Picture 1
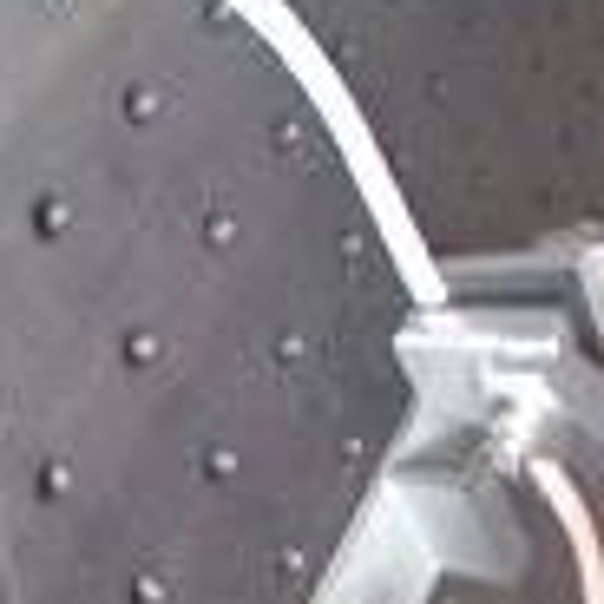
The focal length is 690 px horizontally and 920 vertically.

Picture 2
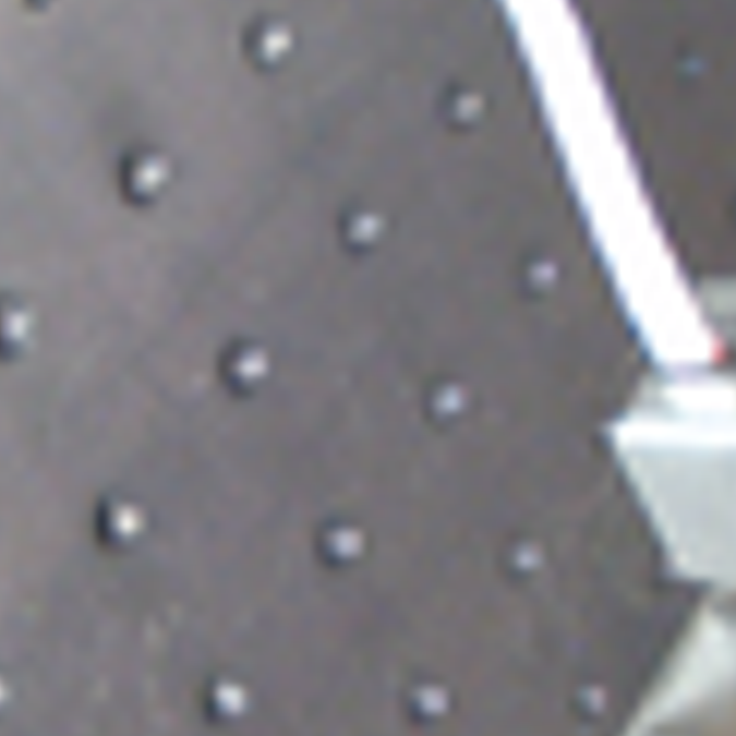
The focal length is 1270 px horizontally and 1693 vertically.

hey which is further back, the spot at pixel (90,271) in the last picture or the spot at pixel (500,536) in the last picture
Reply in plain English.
The farther one is the spot at pixel (500,536) in the last picture.
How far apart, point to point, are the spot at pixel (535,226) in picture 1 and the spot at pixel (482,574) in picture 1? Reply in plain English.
Straight line: 9.1 cm.
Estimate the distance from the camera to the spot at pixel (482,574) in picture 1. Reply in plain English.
The depth is 16.1 cm.
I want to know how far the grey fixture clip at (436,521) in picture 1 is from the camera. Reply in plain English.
16.0 cm, roughly.
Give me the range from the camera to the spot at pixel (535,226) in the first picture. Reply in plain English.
21.3 cm or so.
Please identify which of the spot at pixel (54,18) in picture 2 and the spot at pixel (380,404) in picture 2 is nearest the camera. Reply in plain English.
Going with the spot at pixel (54,18) in picture 2.
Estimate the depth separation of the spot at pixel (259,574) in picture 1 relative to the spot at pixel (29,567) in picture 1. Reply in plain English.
3.0 cm farther.
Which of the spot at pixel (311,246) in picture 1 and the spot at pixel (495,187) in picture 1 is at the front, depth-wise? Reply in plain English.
Pretty sure it's the spot at pixel (311,246) in picture 1.
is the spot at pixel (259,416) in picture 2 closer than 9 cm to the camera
No.
